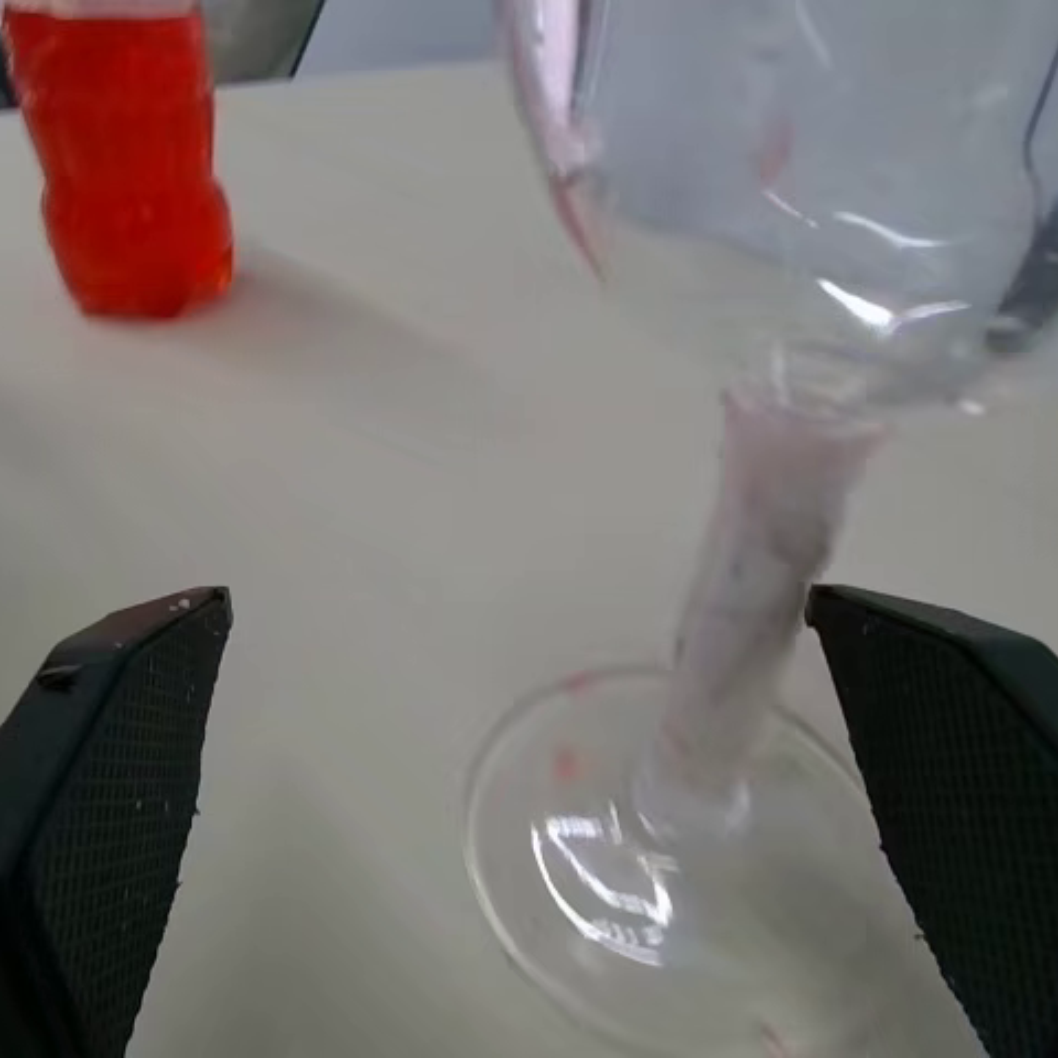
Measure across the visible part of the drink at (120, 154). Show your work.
Actual size ~ 5.4 cm
Opposite edges: (41, 165), (213, 142)
Apparent size = sqrt((213 - 41)**2 + (165 - 142)**2) = 174 px
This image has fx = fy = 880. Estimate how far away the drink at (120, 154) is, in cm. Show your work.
Distance = focal length * actual size / apparent size = 880 * 5.4 / 174 = 27.3 cm
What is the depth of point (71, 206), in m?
0.272
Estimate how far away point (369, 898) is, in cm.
13.1
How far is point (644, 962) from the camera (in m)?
0.128
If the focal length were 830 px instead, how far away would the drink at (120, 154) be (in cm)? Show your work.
Distance = focal length * actual size / apparent size = 830 * 5.4 / 174 = 25.8 cm
